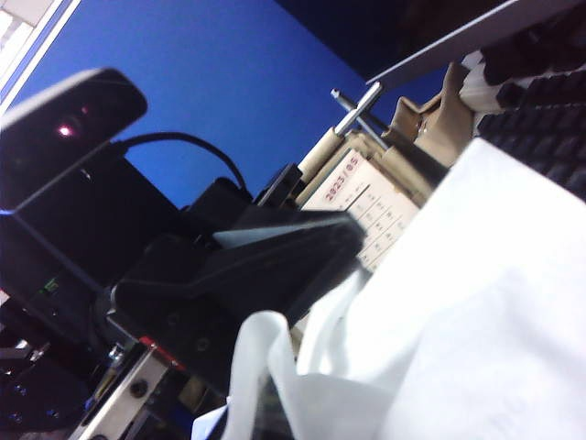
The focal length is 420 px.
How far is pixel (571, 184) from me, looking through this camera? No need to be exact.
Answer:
I'd estimate 242 mm.
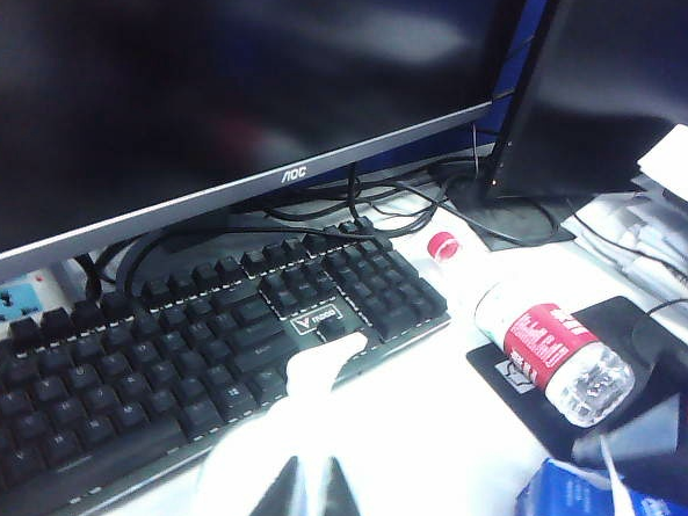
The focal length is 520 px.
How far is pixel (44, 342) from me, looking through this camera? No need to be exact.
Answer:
I'd estimate 357 mm.
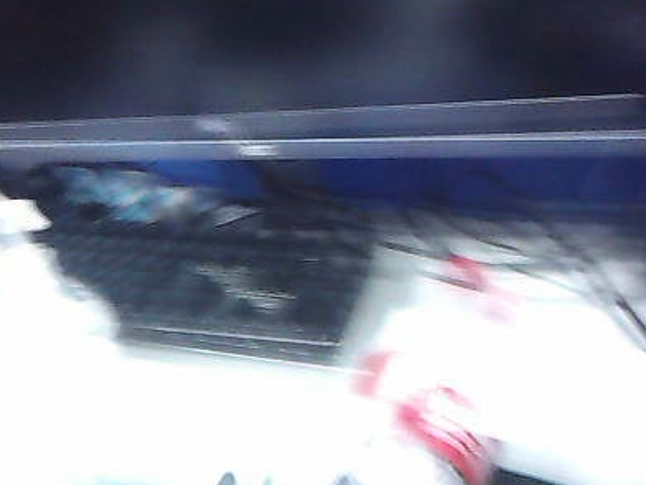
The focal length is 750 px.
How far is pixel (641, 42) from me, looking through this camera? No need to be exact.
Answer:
I'd estimate 484 mm.
